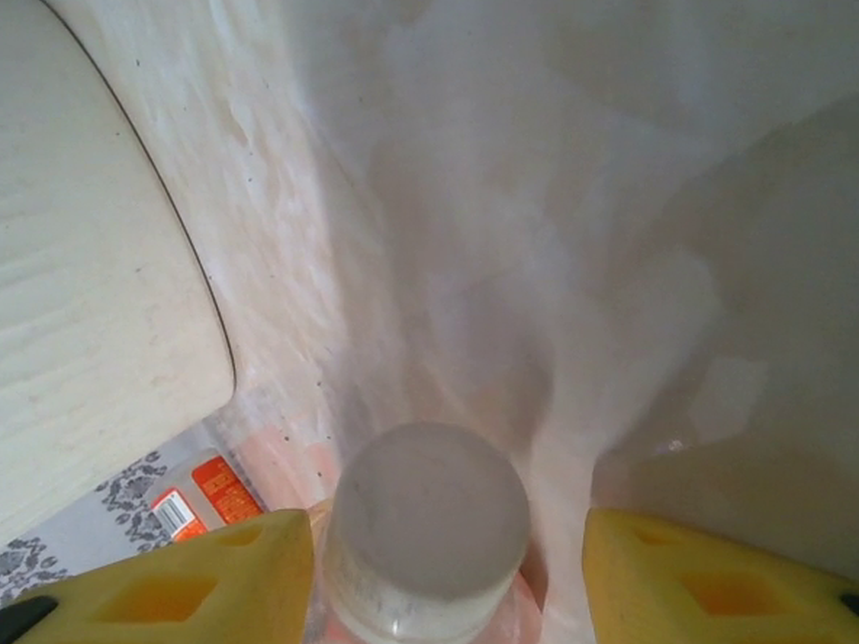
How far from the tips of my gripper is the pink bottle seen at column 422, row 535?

~8 millimetres.

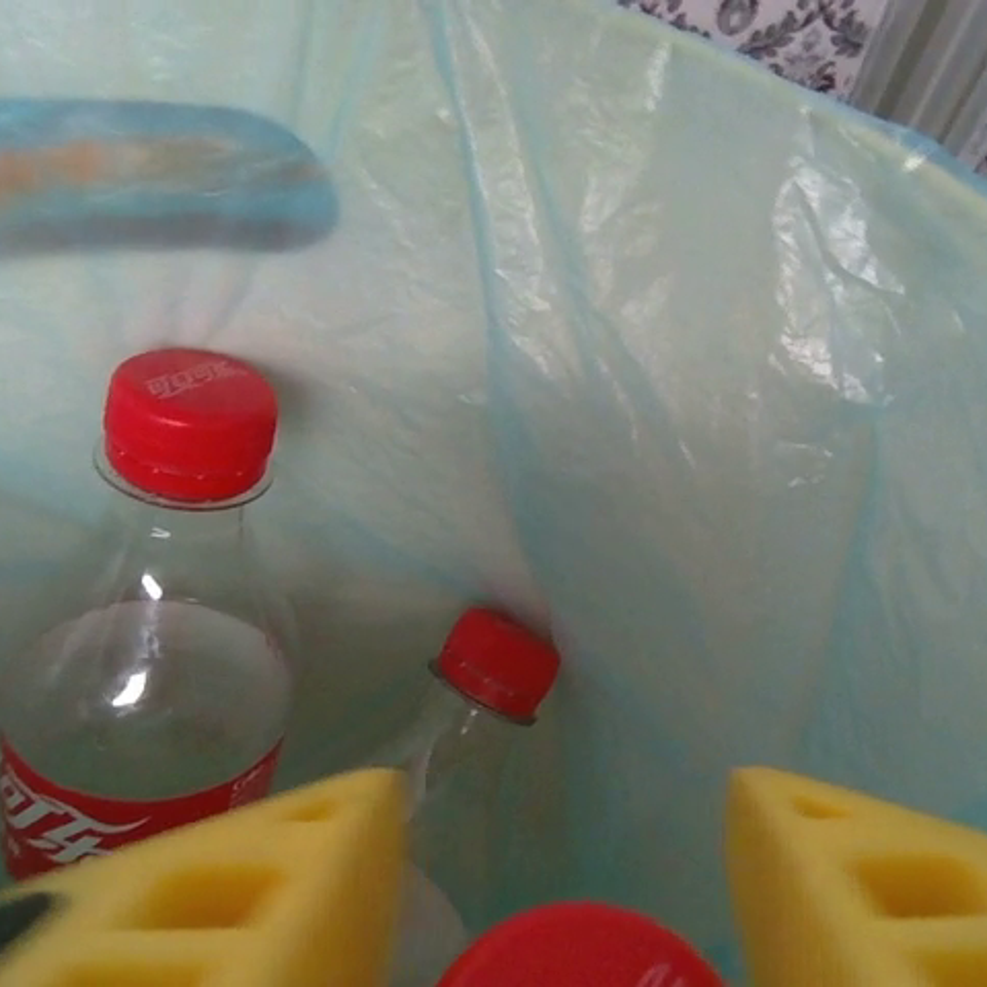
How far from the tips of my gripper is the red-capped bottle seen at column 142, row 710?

~108 millimetres.

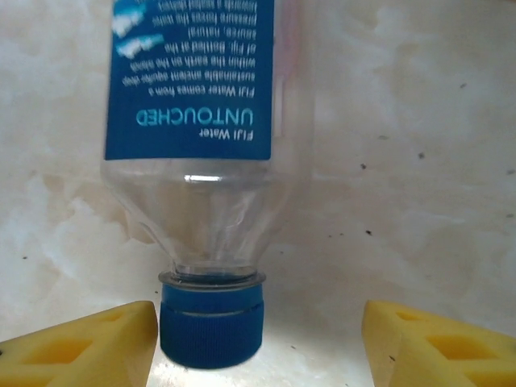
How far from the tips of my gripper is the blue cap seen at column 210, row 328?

~17 millimetres.

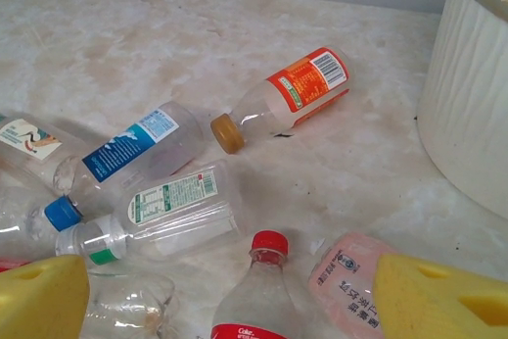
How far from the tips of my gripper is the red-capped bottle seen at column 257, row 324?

~185 millimetres.

